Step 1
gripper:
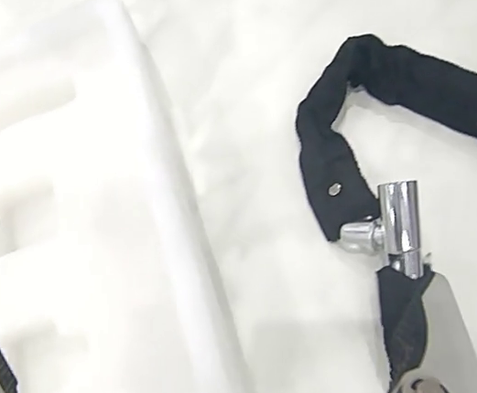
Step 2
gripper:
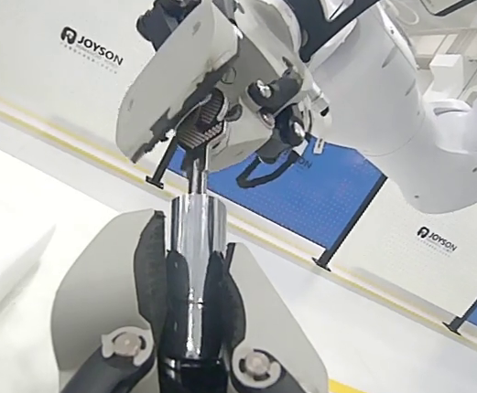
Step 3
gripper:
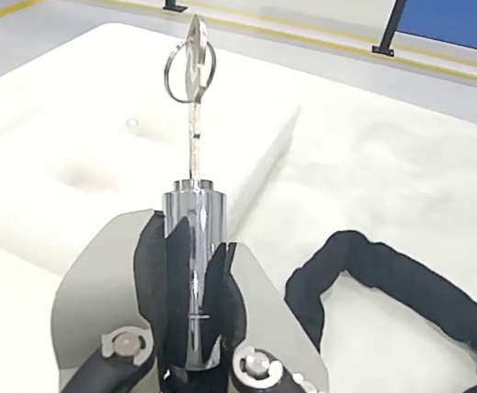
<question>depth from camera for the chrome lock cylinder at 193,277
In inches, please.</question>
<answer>Estimated at 4.5 inches.</answer>
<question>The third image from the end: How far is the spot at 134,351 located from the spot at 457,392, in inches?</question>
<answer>That's roughly 6.2 inches.</answer>
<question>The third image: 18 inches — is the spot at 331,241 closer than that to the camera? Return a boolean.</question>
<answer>True</answer>
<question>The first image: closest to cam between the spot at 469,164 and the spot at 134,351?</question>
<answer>The spot at 134,351.</answer>
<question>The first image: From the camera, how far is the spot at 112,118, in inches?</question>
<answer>Depth: 11.0 inches.</answer>
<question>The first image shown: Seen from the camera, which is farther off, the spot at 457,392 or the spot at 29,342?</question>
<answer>The spot at 29,342.</answer>
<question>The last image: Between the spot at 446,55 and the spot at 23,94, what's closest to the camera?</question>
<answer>Looks like the spot at 23,94.</answer>
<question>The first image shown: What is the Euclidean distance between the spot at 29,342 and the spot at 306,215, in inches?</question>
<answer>~6.9 inches</answer>
